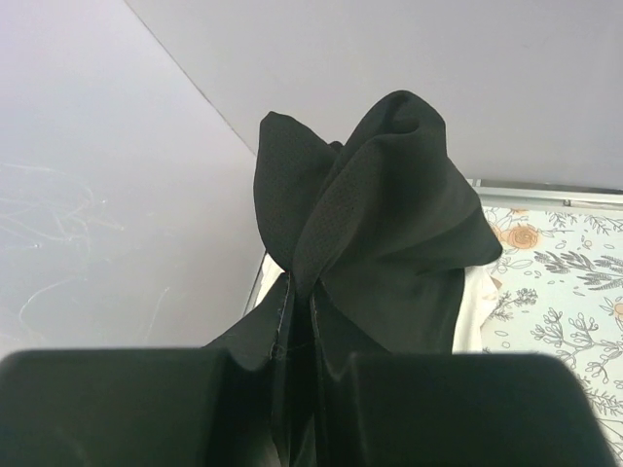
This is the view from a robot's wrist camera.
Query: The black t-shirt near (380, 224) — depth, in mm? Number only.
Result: 154
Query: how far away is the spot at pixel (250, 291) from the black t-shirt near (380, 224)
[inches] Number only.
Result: 16.6
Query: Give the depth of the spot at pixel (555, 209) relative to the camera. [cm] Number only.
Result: 39.7
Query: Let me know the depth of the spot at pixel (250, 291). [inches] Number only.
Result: 21.8
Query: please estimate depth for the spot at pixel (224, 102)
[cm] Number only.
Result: 44.9
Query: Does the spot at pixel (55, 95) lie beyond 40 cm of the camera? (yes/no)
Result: no
